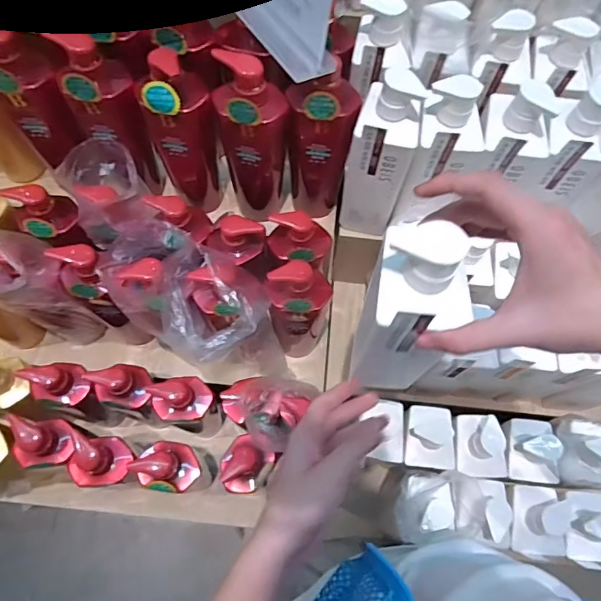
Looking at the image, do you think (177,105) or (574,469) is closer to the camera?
(177,105)

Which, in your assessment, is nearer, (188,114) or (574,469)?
(188,114)

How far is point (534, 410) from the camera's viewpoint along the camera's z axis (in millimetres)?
743

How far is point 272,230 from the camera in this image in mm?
643

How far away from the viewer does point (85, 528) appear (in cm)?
143.6

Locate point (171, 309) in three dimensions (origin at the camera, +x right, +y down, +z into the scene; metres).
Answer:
(-0.149, 0.011, 0.537)

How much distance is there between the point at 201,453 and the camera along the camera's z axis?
819 millimetres

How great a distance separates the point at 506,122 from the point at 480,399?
0.426 m

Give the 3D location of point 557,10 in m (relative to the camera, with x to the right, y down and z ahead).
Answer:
(0.314, -0.354, 0.568)

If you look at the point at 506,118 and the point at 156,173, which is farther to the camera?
the point at 156,173

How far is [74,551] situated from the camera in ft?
4.652

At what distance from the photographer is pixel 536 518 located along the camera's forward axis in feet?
1.976

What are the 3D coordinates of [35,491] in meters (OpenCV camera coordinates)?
(-0.448, 0.324, 0.789)

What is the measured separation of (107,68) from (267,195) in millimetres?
244

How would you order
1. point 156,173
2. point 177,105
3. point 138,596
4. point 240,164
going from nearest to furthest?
point 177,105
point 240,164
point 156,173
point 138,596

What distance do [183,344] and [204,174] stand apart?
24.5 cm

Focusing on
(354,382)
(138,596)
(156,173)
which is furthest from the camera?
(138,596)

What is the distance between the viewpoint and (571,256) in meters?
0.285

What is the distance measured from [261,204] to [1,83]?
336mm

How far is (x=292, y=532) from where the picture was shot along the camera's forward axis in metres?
0.349

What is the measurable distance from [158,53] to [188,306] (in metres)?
0.275

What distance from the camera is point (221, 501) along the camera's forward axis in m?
0.788

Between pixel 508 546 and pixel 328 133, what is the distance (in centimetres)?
56.4
